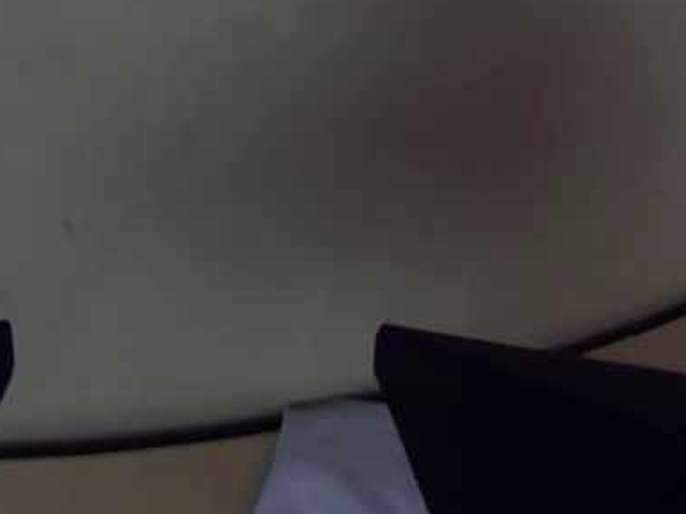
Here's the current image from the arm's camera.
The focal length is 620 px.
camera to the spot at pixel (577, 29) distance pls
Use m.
The z-distance from the camera to the spot at pixel (577, 29) is 0.23 meters.
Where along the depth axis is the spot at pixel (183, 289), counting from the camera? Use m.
In this image, the depth of the spot at pixel (183, 289) is roughly 0.27 meters.
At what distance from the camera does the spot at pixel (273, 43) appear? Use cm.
The spot at pixel (273, 43) lies at roughly 19 centimeters from the camera.
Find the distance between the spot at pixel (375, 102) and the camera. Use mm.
Measured from the camera, the spot at pixel (375, 102) is 228 millimeters away.
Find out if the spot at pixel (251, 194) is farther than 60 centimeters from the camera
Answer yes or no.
No.
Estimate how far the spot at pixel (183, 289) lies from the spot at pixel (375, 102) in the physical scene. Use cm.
Measured in 3D, the distance from the spot at pixel (375, 102) to the spot at pixel (183, 289) is 12 centimeters.
